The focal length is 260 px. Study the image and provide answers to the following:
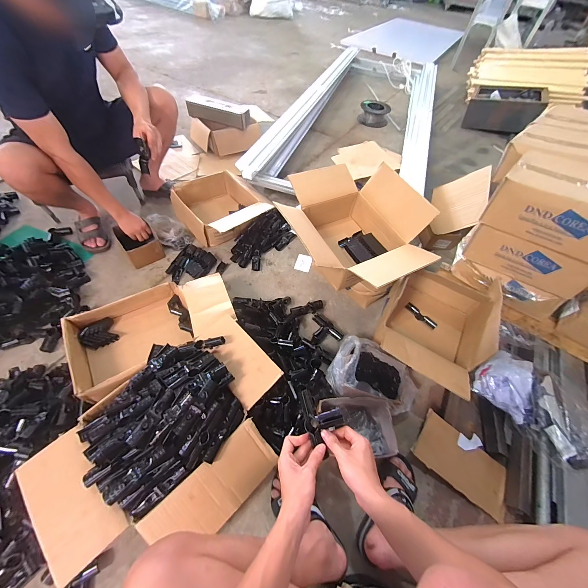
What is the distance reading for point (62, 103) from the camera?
843 millimetres

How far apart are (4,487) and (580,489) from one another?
1.392 metres

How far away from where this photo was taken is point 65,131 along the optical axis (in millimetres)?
852

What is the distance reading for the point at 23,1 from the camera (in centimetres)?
63.6

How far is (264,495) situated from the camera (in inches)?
26.92

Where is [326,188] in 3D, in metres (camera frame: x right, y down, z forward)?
(0.125, -0.405, 1.007)

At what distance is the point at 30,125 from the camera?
2.637 feet

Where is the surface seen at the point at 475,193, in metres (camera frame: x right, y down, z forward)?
(0.794, -0.439, 1.146)

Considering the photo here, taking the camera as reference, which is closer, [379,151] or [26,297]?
[26,297]

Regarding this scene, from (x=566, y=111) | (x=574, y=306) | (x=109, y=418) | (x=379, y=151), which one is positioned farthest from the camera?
(x=379, y=151)

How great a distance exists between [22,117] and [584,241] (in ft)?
5.253

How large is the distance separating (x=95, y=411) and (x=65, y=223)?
1.003 meters

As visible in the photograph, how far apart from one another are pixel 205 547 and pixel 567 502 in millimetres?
892

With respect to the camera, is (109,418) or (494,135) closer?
(109,418)

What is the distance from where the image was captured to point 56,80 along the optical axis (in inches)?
31.97

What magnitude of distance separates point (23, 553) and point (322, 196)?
124.2 cm

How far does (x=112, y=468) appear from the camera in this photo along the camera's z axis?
54.2 centimetres

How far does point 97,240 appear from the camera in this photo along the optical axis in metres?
1.131

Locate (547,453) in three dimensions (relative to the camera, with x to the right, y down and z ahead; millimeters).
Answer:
(699, 440, 723)

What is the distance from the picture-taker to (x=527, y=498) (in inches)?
27.79

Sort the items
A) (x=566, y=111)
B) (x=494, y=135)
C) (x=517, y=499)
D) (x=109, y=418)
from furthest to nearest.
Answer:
1. (x=494, y=135)
2. (x=566, y=111)
3. (x=517, y=499)
4. (x=109, y=418)

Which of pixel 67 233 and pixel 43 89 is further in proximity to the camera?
pixel 67 233

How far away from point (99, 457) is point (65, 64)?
1.143 meters
